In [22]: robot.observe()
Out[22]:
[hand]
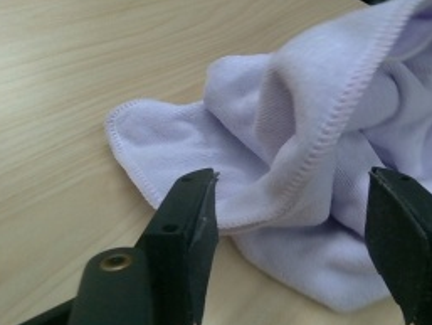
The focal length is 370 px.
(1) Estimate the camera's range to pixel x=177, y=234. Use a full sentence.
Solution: The picture puts pixel x=177, y=234 at a depth of 7.2 centimetres.
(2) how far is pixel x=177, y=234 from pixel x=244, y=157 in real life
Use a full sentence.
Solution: Taking depth into account, pixel x=244, y=157 and pixel x=177, y=234 are 15.0 centimetres apart.
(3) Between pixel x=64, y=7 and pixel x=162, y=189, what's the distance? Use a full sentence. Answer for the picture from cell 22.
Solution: The actual distance between pixel x=64, y=7 and pixel x=162, y=189 is close to 21.4 centimetres.
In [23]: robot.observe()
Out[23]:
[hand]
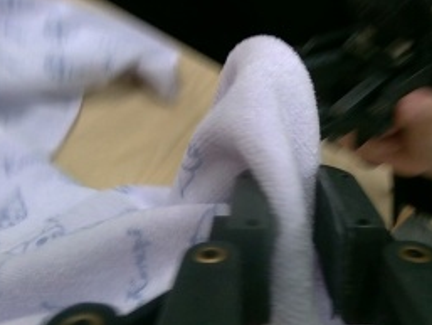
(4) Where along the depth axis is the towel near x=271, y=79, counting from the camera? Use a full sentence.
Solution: Along the camera's viewing axis, the towel near x=271, y=79 is 11.7 centimetres out.
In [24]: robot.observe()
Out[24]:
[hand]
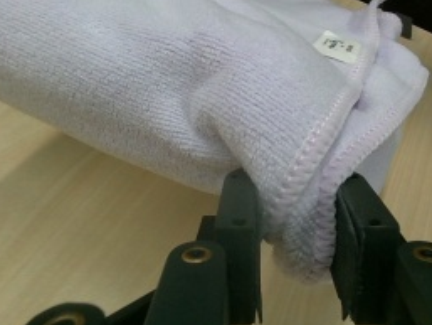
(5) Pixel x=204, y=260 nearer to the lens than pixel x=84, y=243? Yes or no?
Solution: yes
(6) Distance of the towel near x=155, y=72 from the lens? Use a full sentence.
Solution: The towel near x=155, y=72 appears at a camera distance of 11.2 centimetres.
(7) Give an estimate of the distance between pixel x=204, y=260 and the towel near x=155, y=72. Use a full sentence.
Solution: As the crow flies, pixel x=204, y=260 to the towel near x=155, y=72 is 6.4 centimetres.
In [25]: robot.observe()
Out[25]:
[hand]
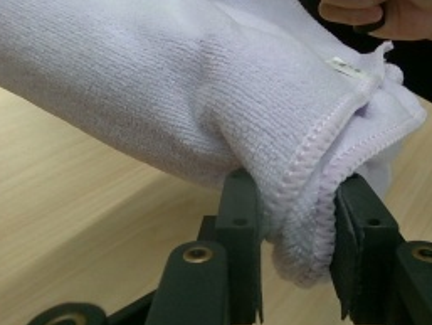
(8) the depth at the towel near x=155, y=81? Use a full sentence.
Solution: The towel near x=155, y=81 appears at a camera distance of 11.3 centimetres.
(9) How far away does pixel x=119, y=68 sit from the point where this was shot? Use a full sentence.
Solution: Seen from the camera, pixel x=119, y=68 lies at a depth of 11.3 centimetres.
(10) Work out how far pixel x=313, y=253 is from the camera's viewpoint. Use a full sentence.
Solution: The z-distance from the camera to pixel x=313, y=253 is 9.2 centimetres.
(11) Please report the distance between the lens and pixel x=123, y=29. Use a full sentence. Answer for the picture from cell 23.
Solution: The distance between the lens and pixel x=123, y=29 is 39.9 centimetres.
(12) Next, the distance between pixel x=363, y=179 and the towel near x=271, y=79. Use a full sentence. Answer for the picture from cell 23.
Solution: The actual distance between pixel x=363, y=179 and the towel near x=271, y=79 is close to 34.8 centimetres.
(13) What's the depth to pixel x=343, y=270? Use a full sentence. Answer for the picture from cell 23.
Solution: The scene depth at pixel x=343, y=270 is 7.1 centimetres.
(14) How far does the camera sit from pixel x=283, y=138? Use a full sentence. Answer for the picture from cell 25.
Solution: The z-distance from the camera to pixel x=283, y=138 is 9.4 centimetres.
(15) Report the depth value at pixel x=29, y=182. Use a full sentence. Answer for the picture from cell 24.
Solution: The depth of pixel x=29, y=182 is 21.2 centimetres.
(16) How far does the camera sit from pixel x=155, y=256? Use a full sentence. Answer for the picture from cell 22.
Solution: Pixel x=155, y=256 lies at roughly 7.3 centimetres from the camera.
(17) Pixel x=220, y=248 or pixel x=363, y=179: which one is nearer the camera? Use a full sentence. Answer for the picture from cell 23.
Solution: The nearer to the camera, of pixel x=220, y=248 and pixel x=363, y=179, is pixel x=220, y=248.
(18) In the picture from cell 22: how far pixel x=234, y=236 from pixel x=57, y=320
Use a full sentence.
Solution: The distance separating pixel x=234, y=236 and pixel x=57, y=320 is roughly 13.7 centimetres.
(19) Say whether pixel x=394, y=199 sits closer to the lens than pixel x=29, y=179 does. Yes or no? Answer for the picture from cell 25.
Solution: no
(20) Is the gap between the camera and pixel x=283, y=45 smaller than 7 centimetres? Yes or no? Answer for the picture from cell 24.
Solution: no
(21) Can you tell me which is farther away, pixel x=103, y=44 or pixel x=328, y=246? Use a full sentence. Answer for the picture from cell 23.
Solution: Between pixel x=103, y=44 and pixel x=328, y=246, the more distant from the lens is pixel x=103, y=44.
